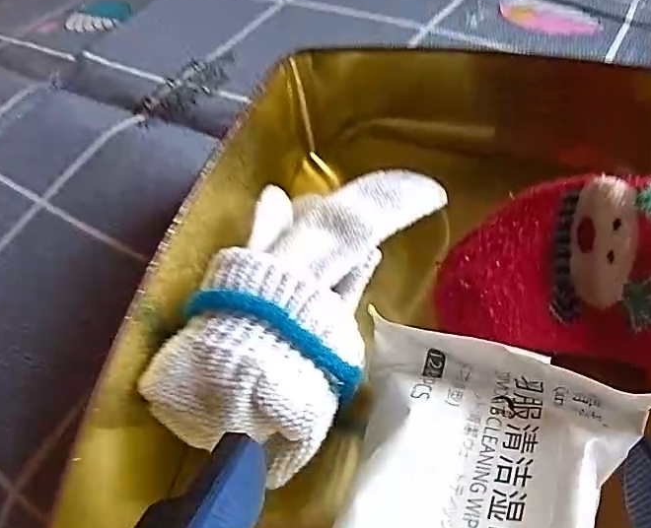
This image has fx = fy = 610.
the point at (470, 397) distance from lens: 0.158 metres
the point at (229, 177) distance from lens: 0.199 metres
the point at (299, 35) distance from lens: 0.342 metres
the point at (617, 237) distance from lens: 0.159 metres
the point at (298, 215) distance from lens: 0.196 metres
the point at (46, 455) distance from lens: 0.189 metres
